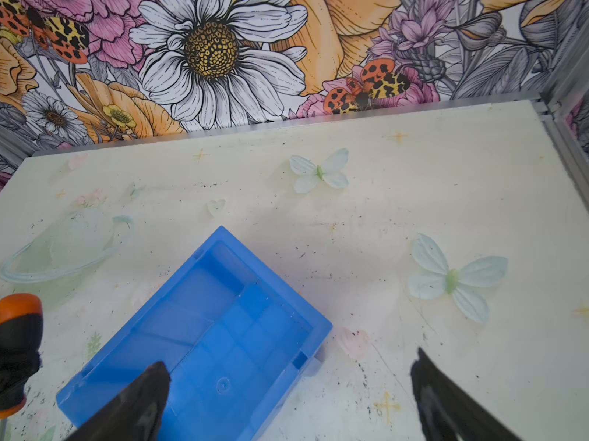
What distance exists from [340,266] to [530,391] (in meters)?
0.22

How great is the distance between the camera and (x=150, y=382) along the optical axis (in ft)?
0.26

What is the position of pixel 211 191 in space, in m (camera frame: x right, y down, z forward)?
(-0.153, -0.048, 0.453)

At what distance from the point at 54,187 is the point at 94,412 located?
0.54m

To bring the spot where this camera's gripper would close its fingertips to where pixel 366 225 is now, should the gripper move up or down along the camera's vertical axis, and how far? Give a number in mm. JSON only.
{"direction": "up", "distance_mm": 47}

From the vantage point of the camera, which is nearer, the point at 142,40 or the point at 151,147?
the point at 142,40

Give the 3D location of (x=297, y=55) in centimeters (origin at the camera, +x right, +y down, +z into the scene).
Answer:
(0.4, -26.0, 43.0)

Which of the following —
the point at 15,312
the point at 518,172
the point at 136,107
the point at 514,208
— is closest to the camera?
the point at 15,312

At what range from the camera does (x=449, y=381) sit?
0.08 m

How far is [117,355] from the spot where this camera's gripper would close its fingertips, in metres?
0.23

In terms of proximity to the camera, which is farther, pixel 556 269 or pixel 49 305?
pixel 49 305

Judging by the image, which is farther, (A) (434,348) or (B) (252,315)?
(B) (252,315)

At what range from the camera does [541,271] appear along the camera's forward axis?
0.29 meters

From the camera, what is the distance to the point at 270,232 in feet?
1.27

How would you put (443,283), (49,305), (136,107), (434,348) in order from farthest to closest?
1. (136,107)
2. (49,305)
3. (443,283)
4. (434,348)

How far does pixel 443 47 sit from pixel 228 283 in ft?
1.54

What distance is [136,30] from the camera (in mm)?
418

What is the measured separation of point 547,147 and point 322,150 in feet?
1.07

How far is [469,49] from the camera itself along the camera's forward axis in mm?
405

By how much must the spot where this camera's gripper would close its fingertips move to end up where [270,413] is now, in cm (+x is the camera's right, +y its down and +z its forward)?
(-1.6, 7.9, 8.5)

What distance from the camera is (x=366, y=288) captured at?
317 mm

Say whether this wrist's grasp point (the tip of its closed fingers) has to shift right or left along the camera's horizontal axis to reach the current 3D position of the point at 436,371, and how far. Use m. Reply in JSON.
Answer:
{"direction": "right", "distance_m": 0.049}

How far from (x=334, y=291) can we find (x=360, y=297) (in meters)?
0.03

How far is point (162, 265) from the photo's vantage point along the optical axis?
0.39m

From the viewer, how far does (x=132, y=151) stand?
0.56 metres

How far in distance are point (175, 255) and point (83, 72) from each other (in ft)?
1.31

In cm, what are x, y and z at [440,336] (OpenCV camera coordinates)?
(16.5, 12.3, 27.5)
